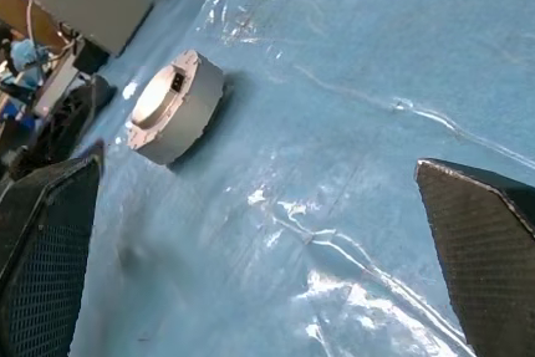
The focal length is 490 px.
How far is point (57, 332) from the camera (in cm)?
7.7
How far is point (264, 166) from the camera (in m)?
0.26
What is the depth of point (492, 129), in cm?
16.1
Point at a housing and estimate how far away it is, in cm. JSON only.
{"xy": [173, 107], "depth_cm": 33.3}
